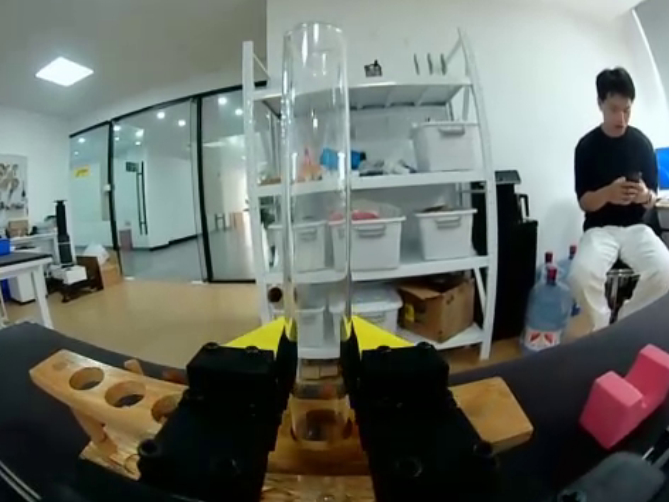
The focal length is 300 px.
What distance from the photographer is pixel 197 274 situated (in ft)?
11.641

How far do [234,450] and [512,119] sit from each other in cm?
213.2

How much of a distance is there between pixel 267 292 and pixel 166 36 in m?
2.777

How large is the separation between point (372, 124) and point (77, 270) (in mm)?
3432

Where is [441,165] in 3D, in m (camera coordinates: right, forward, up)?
(0.496, 1.278, 0.384)

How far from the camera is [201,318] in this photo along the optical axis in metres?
2.306

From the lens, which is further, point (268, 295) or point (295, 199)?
point (268, 295)

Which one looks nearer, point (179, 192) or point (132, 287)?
point (132, 287)

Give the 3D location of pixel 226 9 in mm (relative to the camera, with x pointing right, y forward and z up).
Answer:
(-951, 1842, 2066)

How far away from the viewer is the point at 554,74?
4.746ft

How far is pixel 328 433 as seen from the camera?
0.095m

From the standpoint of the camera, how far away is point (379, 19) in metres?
1.562

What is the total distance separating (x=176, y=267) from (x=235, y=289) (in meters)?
1.179

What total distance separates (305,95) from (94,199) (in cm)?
489.3

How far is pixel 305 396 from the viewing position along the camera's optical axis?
0.099m

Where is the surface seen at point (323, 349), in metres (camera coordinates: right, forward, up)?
(-0.004, 0.102, -0.035)

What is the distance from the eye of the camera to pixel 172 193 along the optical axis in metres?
3.429

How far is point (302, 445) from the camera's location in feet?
0.306

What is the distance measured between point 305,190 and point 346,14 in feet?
7.133

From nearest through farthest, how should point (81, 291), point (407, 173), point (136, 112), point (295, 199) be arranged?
1. point (295, 199)
2. point (407, 173)
3. point (81, 291)
4. point (136, 112)

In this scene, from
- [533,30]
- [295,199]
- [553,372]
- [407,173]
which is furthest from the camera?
[533,30]

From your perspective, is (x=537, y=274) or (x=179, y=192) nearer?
(x=537, y=274)

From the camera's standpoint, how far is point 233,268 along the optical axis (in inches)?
135.01
